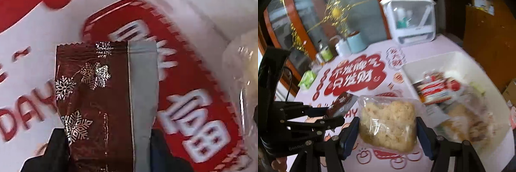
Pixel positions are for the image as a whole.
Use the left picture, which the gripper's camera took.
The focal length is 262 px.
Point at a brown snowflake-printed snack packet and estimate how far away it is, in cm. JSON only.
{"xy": [105, 119], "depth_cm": 11.4}
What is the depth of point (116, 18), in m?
0.278
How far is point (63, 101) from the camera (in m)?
0.123
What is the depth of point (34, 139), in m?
0.230
